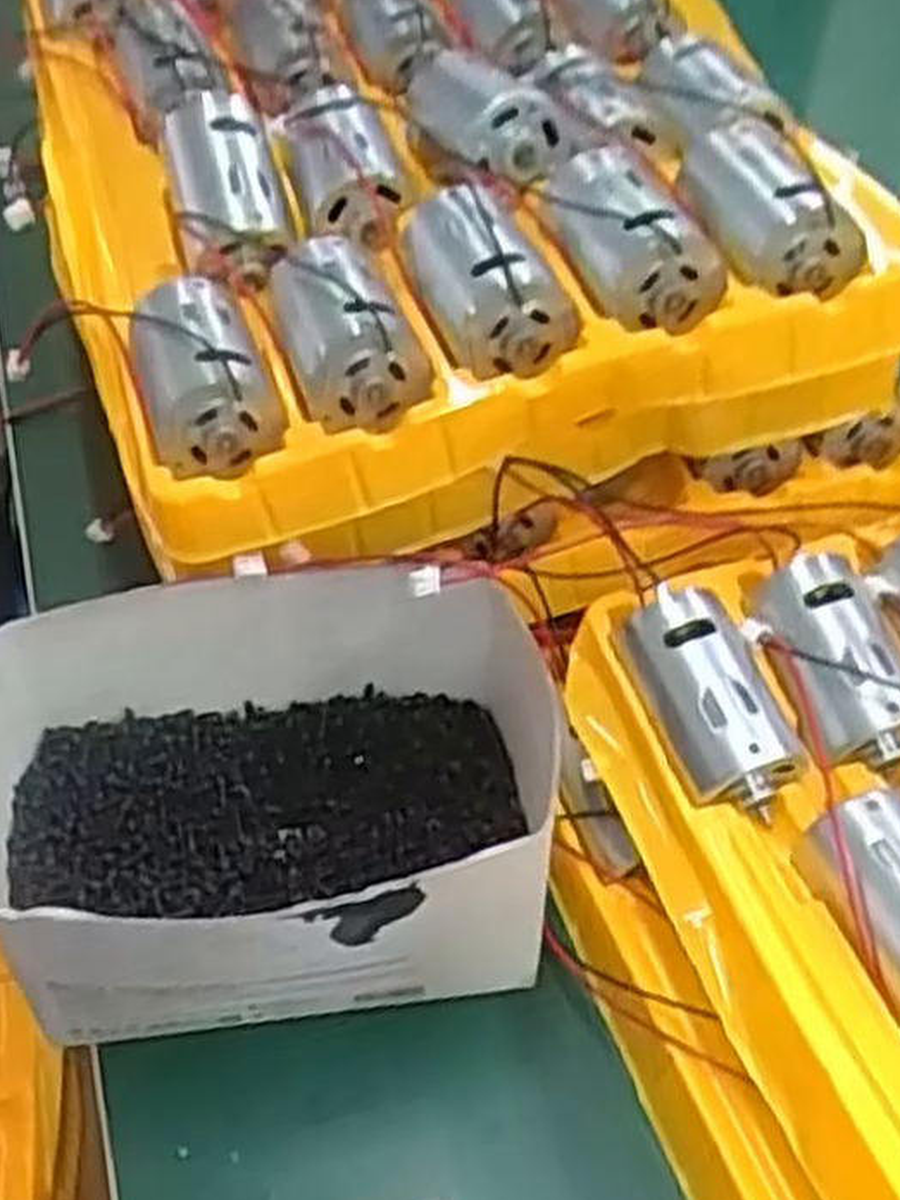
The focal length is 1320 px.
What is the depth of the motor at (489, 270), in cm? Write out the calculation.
Edge pixels: (424, 199), (540, 373)
Actual size ≈ 5.8 cm
Size in pixels = sqrt((540 - 424)^2 + (373 - 199)^2) = 209 px
Distance from the camera = focal length * actual size / size in pixels = 1320 * 5.8 / 209 = 36.6 cm
